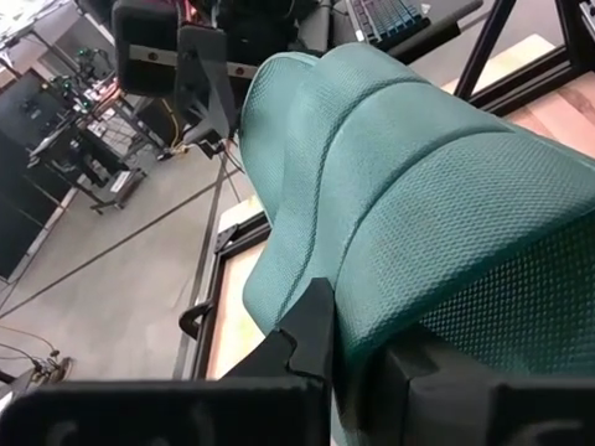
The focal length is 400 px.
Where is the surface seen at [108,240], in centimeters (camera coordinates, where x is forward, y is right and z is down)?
(423.8, -199.2, 18.9)

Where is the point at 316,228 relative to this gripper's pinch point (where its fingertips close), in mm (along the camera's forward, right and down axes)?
(13, -5, -18)

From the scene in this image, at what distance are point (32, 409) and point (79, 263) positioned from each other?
4877mm

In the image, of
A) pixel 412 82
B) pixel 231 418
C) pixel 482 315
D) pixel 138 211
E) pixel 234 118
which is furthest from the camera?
pixel 138 211

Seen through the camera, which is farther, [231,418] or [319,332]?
[319,332]

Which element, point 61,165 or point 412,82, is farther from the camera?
point 61,165

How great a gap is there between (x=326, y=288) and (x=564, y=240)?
0.186 feet

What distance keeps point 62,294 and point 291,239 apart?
4608 mm

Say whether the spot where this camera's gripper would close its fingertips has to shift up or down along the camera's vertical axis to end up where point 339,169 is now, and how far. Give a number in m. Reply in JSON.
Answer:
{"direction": "up", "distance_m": 0.035}

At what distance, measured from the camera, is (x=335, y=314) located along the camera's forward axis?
0.280 ft

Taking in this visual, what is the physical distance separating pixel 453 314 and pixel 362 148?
0.157 feet

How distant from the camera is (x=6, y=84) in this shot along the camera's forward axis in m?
4.41

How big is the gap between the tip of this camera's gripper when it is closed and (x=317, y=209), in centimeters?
2.8

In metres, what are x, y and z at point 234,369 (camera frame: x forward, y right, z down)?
(0.061, -0.010, 0.022)

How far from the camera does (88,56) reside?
4686 millimetres

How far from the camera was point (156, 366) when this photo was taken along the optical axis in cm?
236.5

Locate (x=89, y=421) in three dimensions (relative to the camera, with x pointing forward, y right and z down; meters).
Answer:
(0.036, -0.019, 0.018)

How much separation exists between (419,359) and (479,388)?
2.5 centimetres

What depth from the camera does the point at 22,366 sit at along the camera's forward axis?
3.17 metres

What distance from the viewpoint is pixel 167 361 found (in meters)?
2.34

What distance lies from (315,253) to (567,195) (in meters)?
0.07

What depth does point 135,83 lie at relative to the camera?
27.0 centimetres

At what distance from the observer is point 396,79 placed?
12.0 cm

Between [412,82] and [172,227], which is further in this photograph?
[172,227]

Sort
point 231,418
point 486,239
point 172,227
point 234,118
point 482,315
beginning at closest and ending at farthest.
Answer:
1. point 231,418
2. point 486,239
3. point 482,315
4. point 234,118
5. point 172,227

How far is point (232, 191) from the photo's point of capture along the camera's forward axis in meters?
3.34

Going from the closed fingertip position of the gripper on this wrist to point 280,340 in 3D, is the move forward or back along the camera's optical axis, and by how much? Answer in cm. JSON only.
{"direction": "back", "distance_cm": 3.9}
